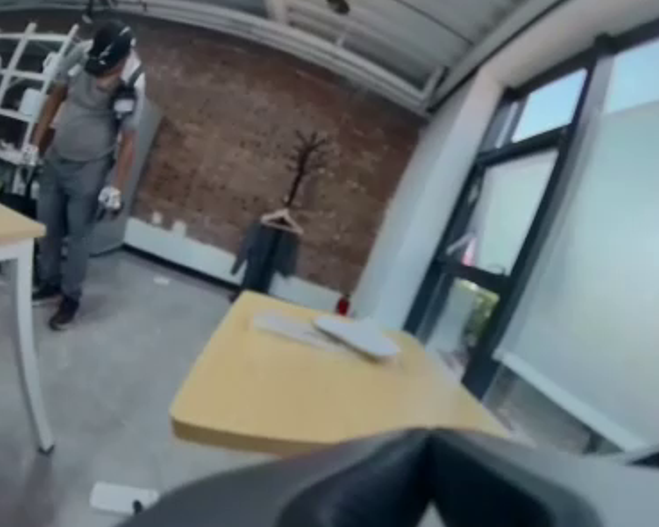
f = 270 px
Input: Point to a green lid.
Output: Not in this picture
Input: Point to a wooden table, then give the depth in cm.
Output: 302,397, 43.1 cm
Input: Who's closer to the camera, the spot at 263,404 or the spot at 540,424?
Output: The spot at 263,404
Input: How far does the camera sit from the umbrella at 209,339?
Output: No umbrella in this image
